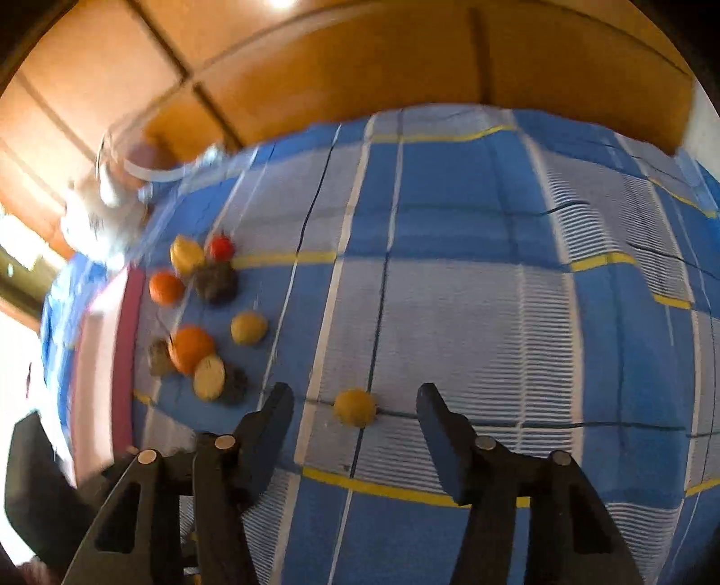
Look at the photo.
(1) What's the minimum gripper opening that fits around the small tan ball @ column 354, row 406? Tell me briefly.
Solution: Probably around 0.027 m.
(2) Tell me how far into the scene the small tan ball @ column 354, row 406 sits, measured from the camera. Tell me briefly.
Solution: Estimated at 0.158 m.
